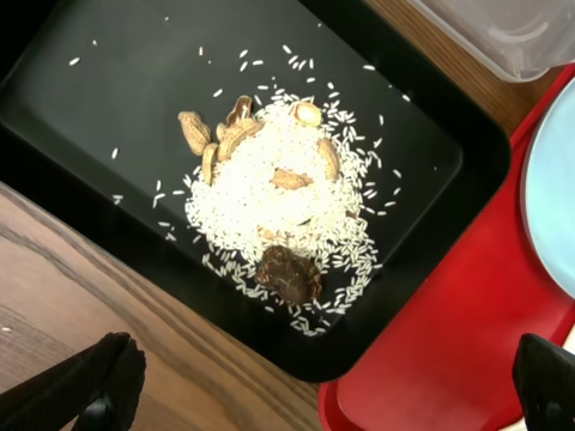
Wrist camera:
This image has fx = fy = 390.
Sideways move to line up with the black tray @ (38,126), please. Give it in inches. left: 6.7 inches
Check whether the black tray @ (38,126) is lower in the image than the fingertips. no
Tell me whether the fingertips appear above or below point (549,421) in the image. above
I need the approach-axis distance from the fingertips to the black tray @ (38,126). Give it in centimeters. 15.5 centimeters
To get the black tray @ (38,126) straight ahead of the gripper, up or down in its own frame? up
